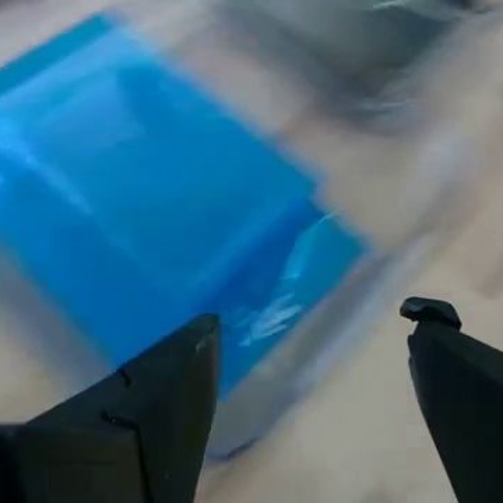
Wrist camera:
whats the distance to the blue cases seen at (x=126, y=210) from the gripper fingers
Use m.
Around 0.156 m to the blue cases seen at (x=126, y=210).
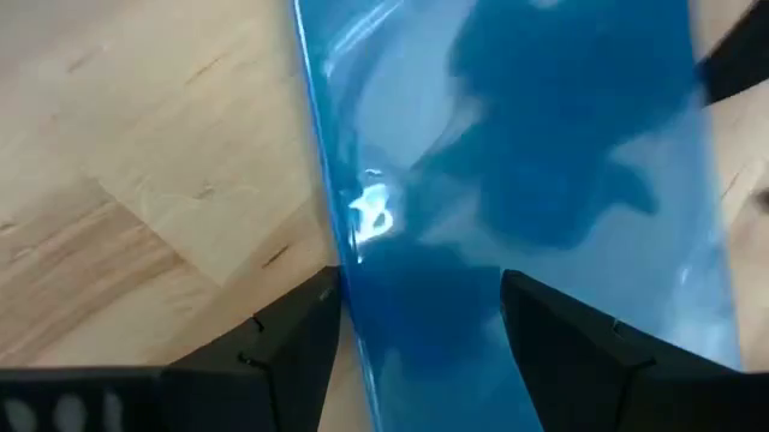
whats the distance to the case seen at (x=517, y=144) from the gripper fingers
Use m.
Around 0.057 m to the case seen at (x=517, y=144).
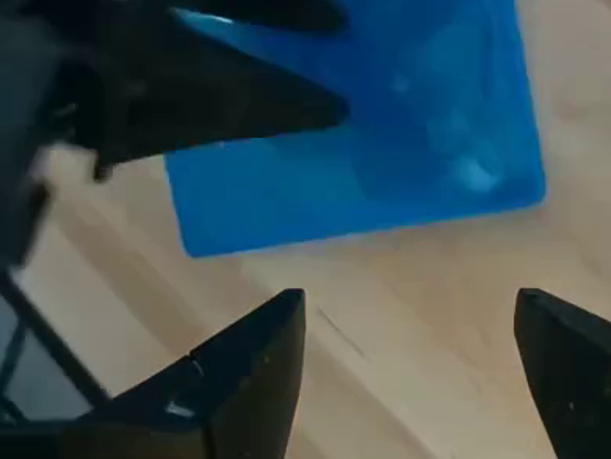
whats the distance to the bright blue jewel case seen at (x=408, y=122) from the gripper fingers
Use m.
Around 0.106 m to the bright blue jewel case seen at (x=408, y=122).
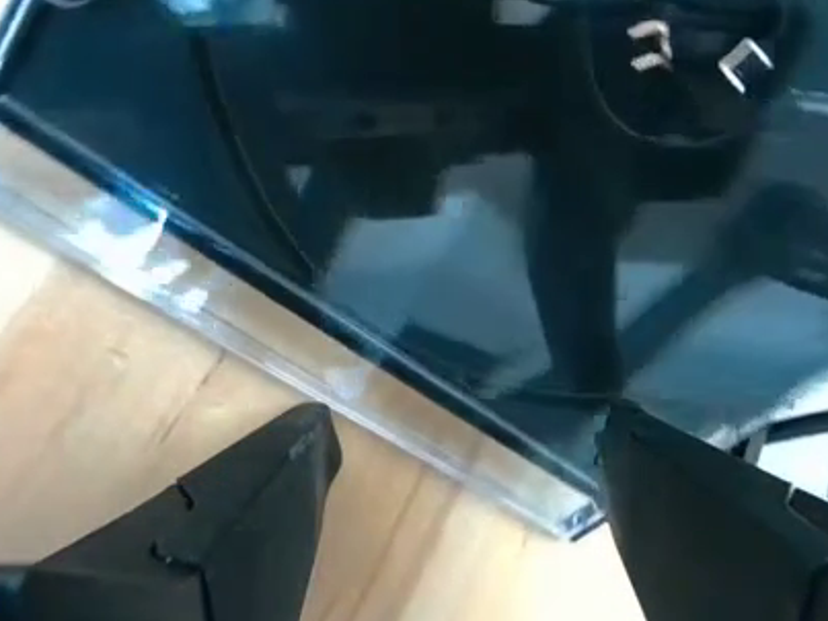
whats the distance to the dark grey glossy jewel case seen at (x=418, y=206) from the gripper fingers
Use m.
Around 0.040 m to the dark grey glossy jewel case seen at (x=418, y=206).
